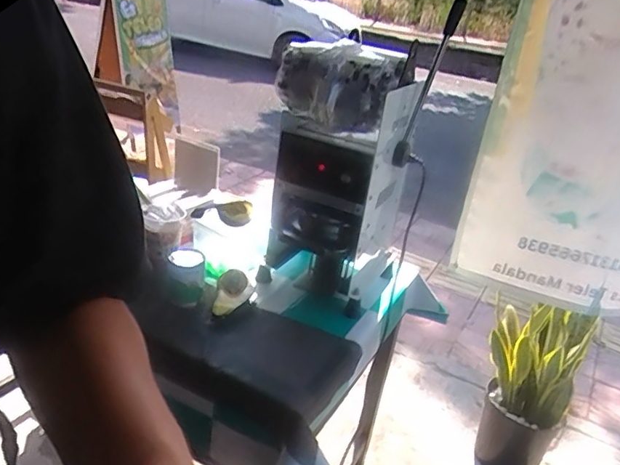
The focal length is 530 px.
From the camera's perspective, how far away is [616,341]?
7.486 ft

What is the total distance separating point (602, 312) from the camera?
1362mm

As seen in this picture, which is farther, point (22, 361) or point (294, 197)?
point (294, 197)

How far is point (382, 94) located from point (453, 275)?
5.901ft

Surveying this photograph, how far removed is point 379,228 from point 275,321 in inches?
13.90

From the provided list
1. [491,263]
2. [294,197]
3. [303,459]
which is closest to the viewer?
[303,459]

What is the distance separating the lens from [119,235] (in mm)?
396

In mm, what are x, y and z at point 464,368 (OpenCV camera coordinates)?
(589, 521, 2037)

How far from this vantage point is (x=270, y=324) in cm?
105.8

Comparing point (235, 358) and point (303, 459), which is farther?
point (235, 358)

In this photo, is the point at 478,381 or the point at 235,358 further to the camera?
the point at 478,381

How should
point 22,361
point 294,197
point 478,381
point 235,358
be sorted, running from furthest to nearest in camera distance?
1. point 478,381
2. point 294,197
3. point 235,358
4. point 22,361

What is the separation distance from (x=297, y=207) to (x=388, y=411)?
3.134ft

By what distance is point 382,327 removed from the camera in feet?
3.746

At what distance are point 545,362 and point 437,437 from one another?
0.458 meters

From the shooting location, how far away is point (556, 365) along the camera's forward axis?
1.463m

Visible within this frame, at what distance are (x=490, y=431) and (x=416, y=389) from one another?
1.042ft

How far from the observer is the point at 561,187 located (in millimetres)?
1305

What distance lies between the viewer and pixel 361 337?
114.8cm

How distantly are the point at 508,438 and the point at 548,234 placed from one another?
0.666 meters

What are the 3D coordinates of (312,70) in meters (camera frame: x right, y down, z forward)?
(0.005, -0.288, 0.946)

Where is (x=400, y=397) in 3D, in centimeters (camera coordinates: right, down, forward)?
(31.1, 56.7, 183.8)

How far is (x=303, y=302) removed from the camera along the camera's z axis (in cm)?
116.2
